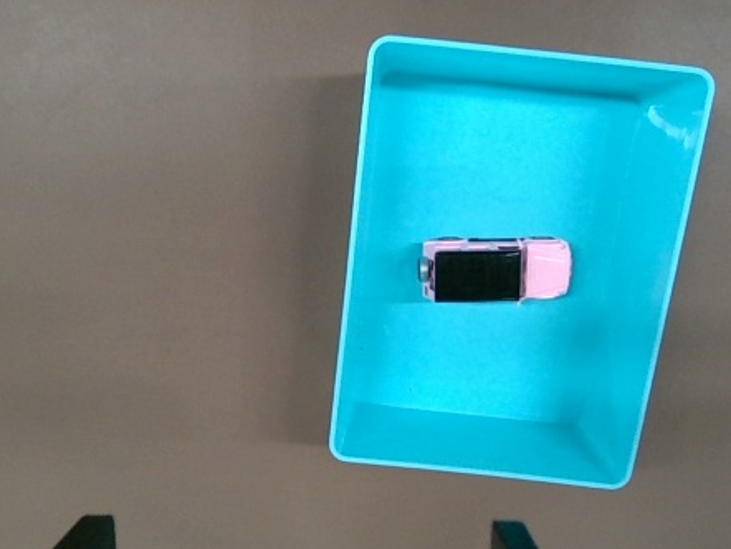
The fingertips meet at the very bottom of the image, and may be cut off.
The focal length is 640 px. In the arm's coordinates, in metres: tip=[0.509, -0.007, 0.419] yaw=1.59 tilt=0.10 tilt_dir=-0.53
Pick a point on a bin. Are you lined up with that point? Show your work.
Bin: at (480, 389)
Where the gripper would land: (353, 295)
Gap right in the picture ≈ 0.112 m
Gap up in the picture ≈ -0.108 m
Picture right, in the arm's axes = (cos(yaw), sin(yaw)) = (cos(1.59), sin(1.59)) = (-0.019, 1.000)
Picture up, in the arm's axes = (-sin(yaw), cos(yaw)) = (-1.000, -0.019)
Move = gap right × picture right + gap up × picture up = 0.112 × (-0.019, 1.000) + (-0.108) × (-1.000, -0.019) = (0.106, 0.114) m
New position = tip + move = (0.509, -0.007) + (0.106, 0.114) = (0.615, 0.107) m
Distance to move = √(0.106² + 0.114²) = 0.156 m
Lined up (within 0.02 m)? 0.156 ≥ 0.02, so no
